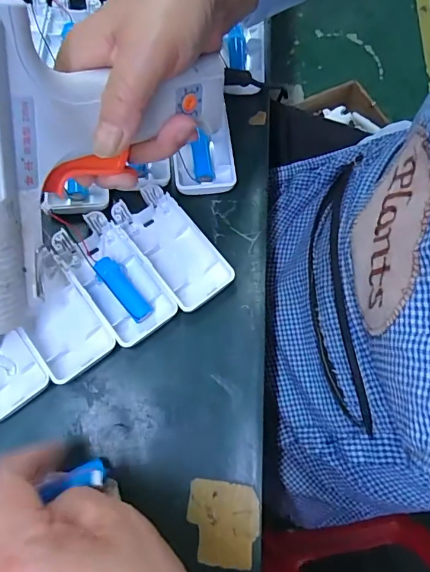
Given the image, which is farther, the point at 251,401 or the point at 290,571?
the point at 290,571

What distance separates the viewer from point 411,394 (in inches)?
8.81

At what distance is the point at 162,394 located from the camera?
275 mm

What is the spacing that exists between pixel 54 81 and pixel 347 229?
9.38 inches

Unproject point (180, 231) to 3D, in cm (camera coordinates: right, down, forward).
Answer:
(-2.5, -4.0, 30.6)

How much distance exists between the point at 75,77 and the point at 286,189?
30.2 centimetres

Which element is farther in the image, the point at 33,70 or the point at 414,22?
the point at 414,22

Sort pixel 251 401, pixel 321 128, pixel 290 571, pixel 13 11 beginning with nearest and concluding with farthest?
pixel 13 11, pixel 251 401, pixel 321 128, pixel 290 571

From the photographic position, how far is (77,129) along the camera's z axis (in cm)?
20.9

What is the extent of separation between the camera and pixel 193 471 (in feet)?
0.868

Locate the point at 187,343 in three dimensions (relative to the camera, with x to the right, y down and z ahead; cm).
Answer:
(-1.9, 3.7, 28.1)

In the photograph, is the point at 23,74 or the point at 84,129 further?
the point at 84,129

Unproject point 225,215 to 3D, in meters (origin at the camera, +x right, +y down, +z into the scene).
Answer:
(0.008, -0.053, 0.314)

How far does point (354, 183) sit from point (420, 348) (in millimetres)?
183

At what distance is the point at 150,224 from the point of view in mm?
308

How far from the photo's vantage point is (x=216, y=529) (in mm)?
255

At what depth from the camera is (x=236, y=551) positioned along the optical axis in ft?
0.822

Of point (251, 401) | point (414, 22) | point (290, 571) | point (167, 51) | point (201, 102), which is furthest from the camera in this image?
point (414, 22)

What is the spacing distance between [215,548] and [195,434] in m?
0.062

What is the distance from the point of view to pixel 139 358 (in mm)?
278

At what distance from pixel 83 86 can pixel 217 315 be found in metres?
0.159

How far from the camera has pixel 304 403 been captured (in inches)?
14.98

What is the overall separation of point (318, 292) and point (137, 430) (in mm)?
185
